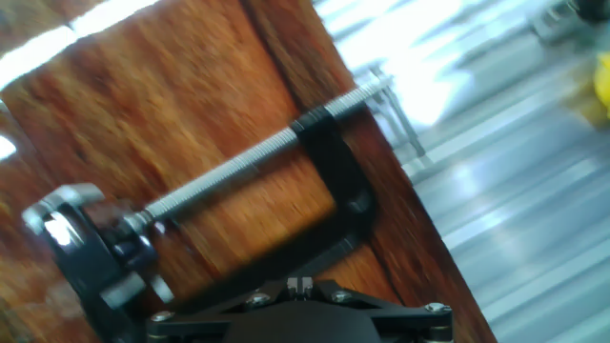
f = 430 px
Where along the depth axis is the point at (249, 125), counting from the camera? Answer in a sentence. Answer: Relative to the camera, the point at (249, 125) sits at a depth of 42.3 cm.
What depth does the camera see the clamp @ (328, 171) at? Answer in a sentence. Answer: The distance between the lens and the clamp @ (328, 171) is 41.9 cm.
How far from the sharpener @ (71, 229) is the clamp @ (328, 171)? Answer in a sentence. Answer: The Euclidean distance from the clamp @ (328, 171) to the sharpener @ (71, 229) measures 22.5 cm.
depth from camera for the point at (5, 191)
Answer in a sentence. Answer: In this image, the depth of the point at (5, 191) is roughly 41.7 cm.
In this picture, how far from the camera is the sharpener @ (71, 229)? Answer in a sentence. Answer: Looking through the camera, the sharpener @ (71, 229) is about 34.2 cm away.
